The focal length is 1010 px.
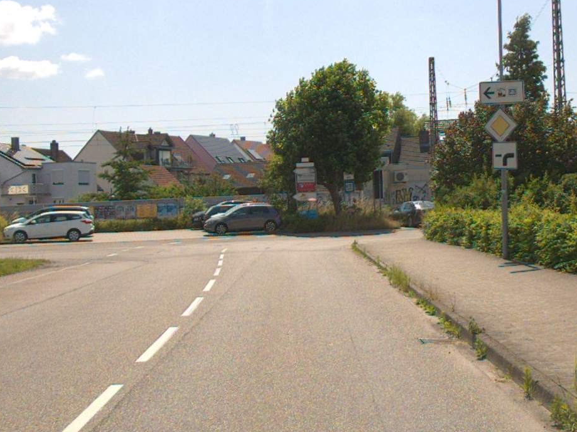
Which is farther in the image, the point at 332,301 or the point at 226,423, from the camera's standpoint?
the point at 332,301

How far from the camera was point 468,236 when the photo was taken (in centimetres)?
2929

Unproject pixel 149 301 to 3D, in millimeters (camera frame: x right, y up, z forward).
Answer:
(-2464, -1435, 18045)

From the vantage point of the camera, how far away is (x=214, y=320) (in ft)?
46.0

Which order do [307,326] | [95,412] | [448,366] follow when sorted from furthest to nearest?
[307,326] → [448,366] → [95,412]

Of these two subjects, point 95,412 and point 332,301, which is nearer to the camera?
point 95,412

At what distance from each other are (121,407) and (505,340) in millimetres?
4136

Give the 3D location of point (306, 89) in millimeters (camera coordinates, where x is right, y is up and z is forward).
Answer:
(1007, 6619, 55675)

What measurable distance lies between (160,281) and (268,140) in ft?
115

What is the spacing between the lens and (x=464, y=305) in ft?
45.2

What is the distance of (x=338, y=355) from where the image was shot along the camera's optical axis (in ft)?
34.8

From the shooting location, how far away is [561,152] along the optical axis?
36.5 meters

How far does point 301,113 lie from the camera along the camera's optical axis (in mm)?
56286

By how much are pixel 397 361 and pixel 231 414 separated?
2.93 metres

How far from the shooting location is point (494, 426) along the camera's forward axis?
7098 mm

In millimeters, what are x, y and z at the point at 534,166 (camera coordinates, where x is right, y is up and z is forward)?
(8838, 1686, 36069)

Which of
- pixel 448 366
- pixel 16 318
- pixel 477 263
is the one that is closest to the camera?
pixel 448 366

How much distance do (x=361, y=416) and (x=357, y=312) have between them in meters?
7.25

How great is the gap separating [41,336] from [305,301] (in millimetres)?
4715

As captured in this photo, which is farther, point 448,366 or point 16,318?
point 16,318

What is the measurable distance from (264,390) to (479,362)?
2.44m

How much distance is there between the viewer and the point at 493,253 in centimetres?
2443

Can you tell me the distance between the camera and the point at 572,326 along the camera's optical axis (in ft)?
35.5
